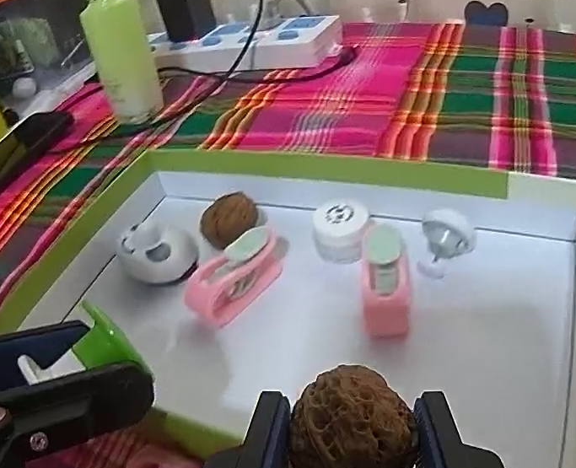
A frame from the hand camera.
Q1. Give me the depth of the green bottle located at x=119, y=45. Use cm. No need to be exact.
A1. around 38 centimetres

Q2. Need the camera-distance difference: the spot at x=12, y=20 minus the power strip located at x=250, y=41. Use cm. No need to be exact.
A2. around 11 centimetres

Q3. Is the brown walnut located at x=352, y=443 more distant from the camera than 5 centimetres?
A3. yes

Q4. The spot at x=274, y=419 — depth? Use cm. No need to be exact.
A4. around 10 centimetres

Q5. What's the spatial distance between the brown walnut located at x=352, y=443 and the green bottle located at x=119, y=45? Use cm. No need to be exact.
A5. around 38 centimetres

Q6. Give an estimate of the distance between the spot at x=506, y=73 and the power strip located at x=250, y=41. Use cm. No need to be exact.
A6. around 22 centimetres

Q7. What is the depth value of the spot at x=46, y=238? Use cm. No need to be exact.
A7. around 32 centimetres

